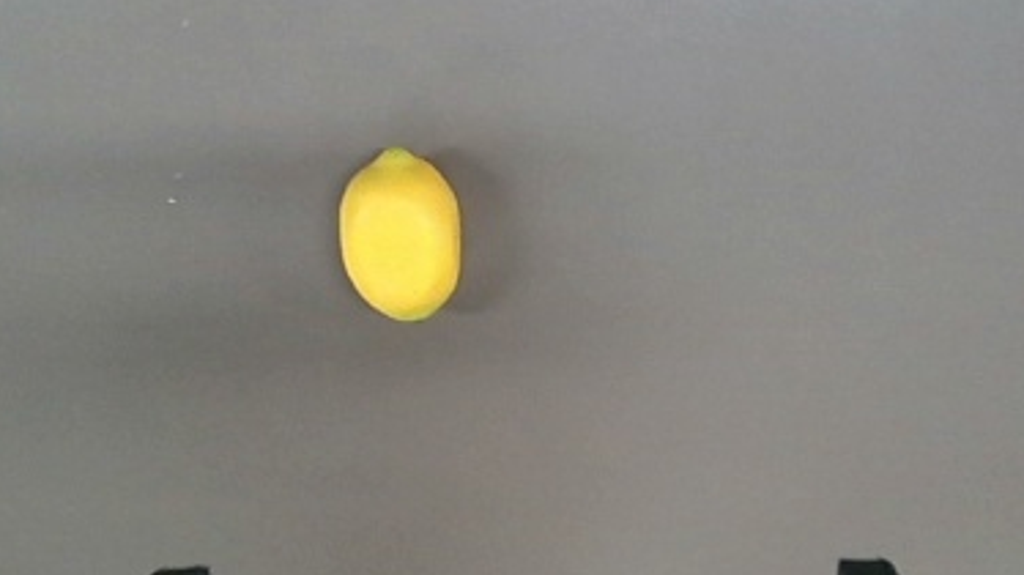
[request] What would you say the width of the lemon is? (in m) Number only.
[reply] 0.06
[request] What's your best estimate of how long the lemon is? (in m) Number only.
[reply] 0.09
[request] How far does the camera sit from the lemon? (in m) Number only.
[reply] 0.53
